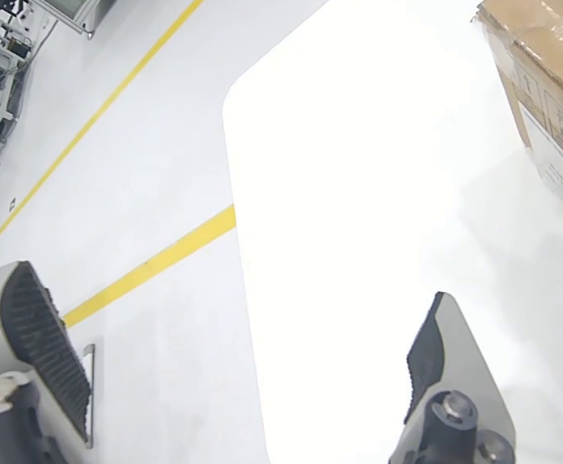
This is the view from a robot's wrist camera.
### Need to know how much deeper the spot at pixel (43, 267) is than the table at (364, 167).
1.95 meters.

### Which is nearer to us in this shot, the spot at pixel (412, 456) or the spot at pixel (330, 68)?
The spot at pixel (412, 456).

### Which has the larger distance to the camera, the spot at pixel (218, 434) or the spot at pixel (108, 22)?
The spot at pixel (108, 22).

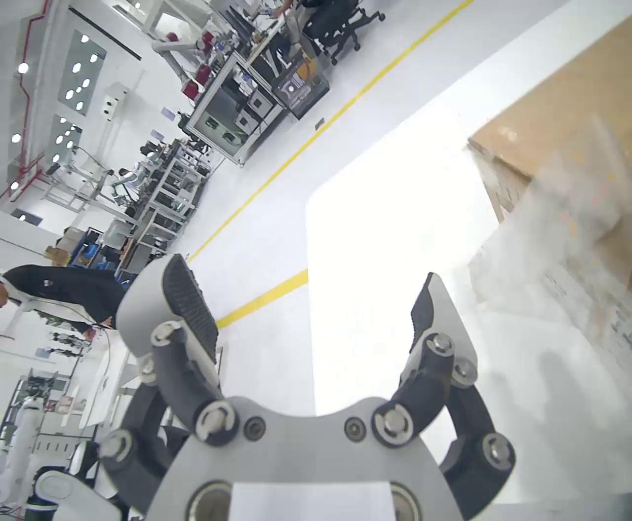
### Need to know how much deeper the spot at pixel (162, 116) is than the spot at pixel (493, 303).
4.74 meters.

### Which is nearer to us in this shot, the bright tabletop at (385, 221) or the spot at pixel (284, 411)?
The bright tabletop at (385, 221).

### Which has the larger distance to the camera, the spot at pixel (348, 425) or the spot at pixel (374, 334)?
The spot at pixel (374, 334).

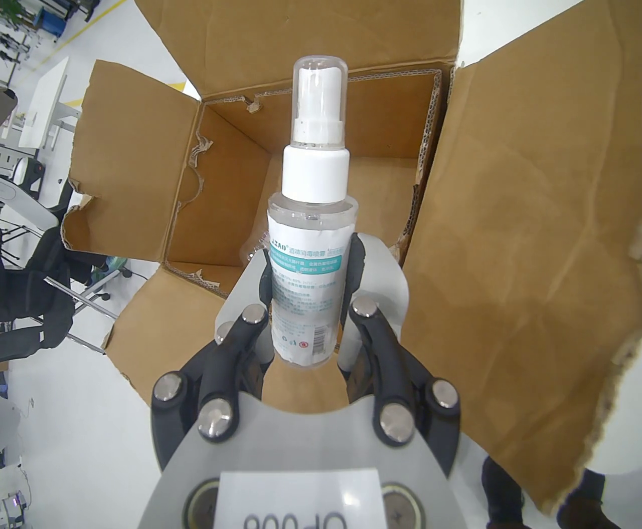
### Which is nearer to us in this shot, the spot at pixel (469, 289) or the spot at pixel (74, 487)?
The spot at pixel (469, 289).

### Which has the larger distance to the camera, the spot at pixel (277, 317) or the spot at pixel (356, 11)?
The spot at pixel (356, 11).

